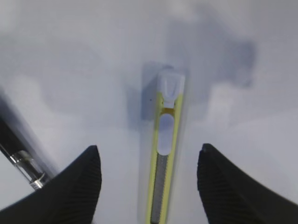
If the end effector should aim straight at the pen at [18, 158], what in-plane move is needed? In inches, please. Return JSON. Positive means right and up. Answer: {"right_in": -3, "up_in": -1}
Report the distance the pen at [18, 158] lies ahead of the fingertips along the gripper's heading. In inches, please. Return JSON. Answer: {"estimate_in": 1}
